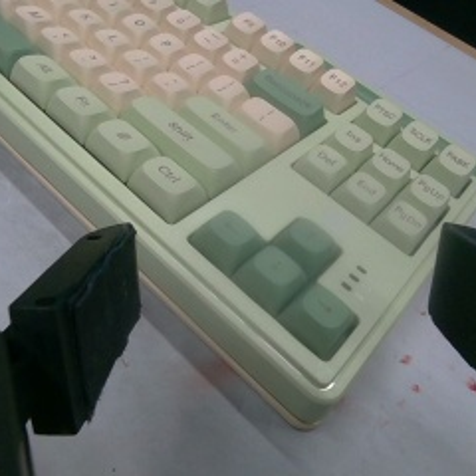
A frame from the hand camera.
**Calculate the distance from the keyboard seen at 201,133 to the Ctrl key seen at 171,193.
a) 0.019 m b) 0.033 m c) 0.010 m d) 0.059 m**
b

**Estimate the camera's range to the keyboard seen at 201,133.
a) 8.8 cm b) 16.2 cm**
b

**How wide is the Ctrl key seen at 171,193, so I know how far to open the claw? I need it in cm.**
2.2 cm.

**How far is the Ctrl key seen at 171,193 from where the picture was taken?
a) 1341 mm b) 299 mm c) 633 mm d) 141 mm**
d

